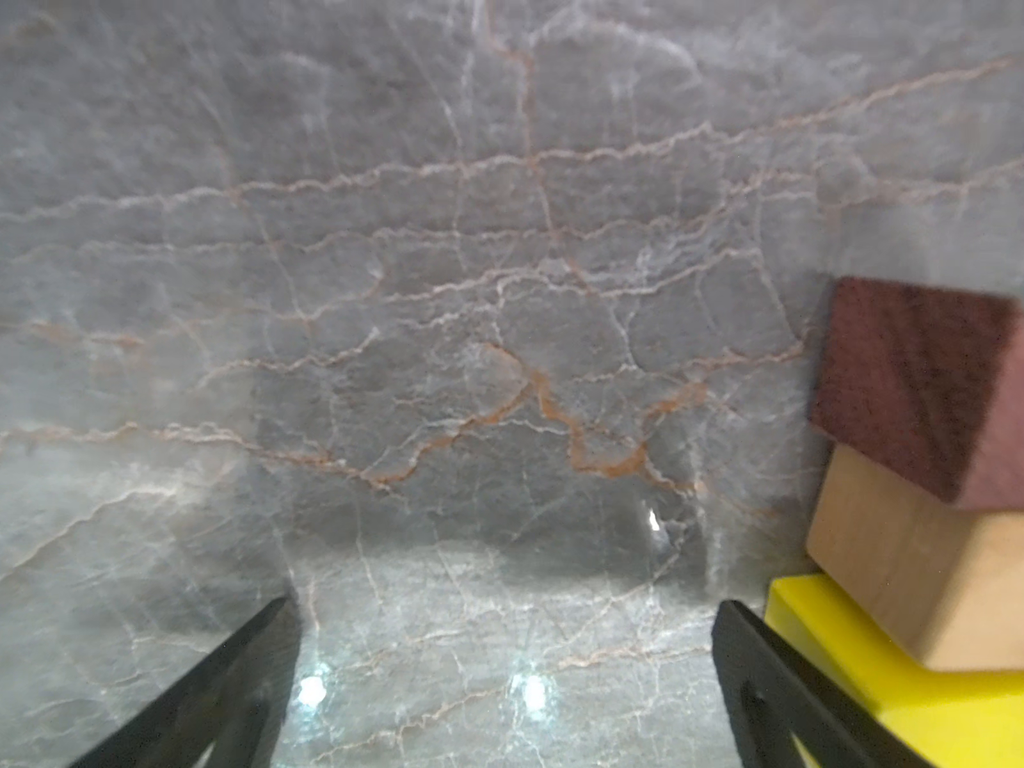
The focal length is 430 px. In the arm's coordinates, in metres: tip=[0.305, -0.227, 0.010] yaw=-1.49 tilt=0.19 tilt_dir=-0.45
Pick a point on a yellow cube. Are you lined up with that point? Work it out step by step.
Yellow cube: pixel (969, 718)
Going straight down, the gripper lands at: (499, 613)
Error right in the image ≈ 0.077 m
Error up in the image ≈ 0.004 m
Image right, in the arm's axes = (cos(yaw), sin(yaw)) = (cos(-1.49), sin(-1.49)) = (0.081, -0.997)
Image up, in the arm's axes = (-sin(yaw), cos(yaw)) = (0.997, 0.081)
Move = error right × image right + error up × image up = 0.077 × (0.081, -0.997) + 0.004 × (0.997, 0.081) = (0.010, -0.076) m
Goal = tip + move = (0.305, -0.227) + (0.010, -0.076) = (0.315, -0.303) m
Length of the move = √(0.010² + (-0.076)²) = 0.077 m
Lined up (within 0.02 m)? 0.077 ≥ 0.02, so no
